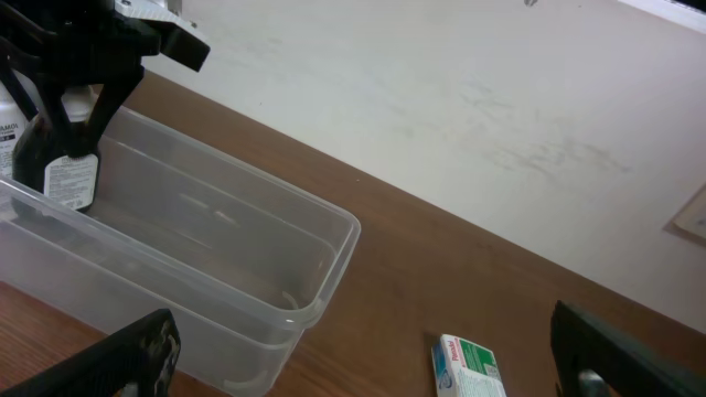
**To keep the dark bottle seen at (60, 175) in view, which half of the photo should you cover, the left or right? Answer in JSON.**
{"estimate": "right"}

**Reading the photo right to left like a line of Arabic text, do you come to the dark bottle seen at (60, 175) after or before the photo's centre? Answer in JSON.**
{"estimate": "after"}

